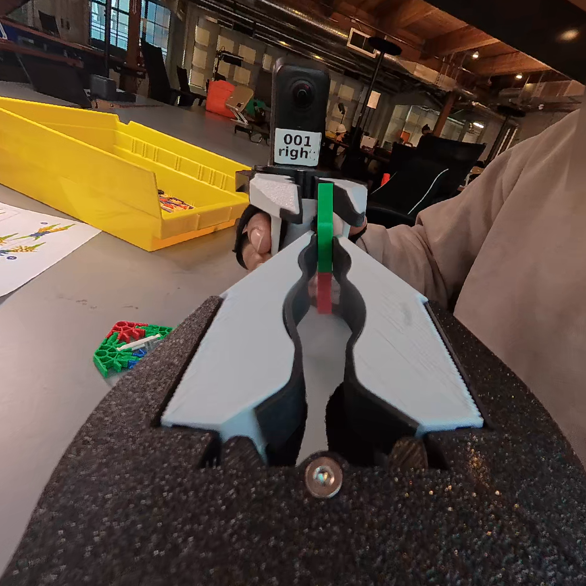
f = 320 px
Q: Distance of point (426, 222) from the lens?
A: 0.433 meters.
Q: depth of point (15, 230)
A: 0.384 meters.
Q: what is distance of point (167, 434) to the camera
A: 0.067 meters.
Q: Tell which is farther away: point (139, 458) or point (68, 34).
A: Point (68, 34).
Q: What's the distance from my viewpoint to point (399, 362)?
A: 0.076 meters.
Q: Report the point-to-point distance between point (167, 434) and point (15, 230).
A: 0.429 meters.
